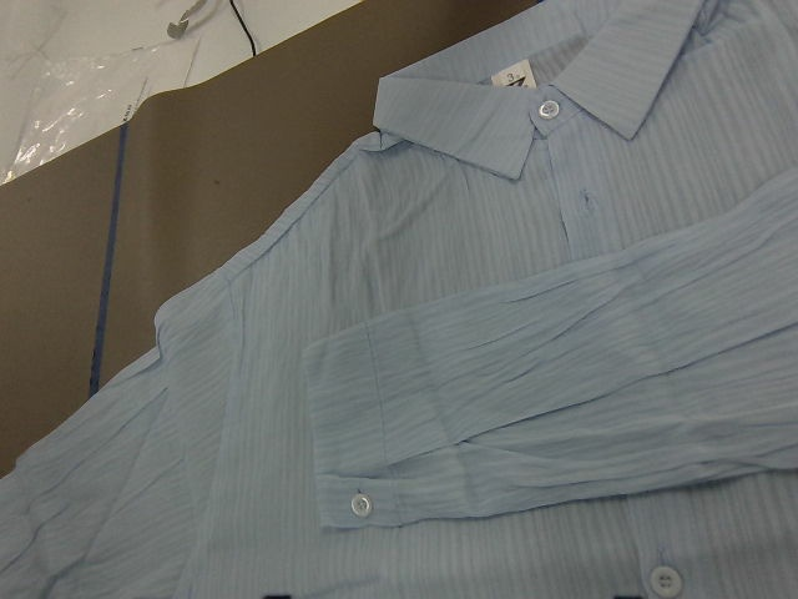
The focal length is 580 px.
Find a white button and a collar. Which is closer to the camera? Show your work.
White button: at (666, 580), depth ≈ 24.8 cm
Collar: at (430, 105), depth ≈ 39.0 cm
Depths: 24.8 < 39.0
Closer to the camera: white button
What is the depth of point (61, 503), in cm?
42.8
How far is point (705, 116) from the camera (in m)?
0.308
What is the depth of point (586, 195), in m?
0.323
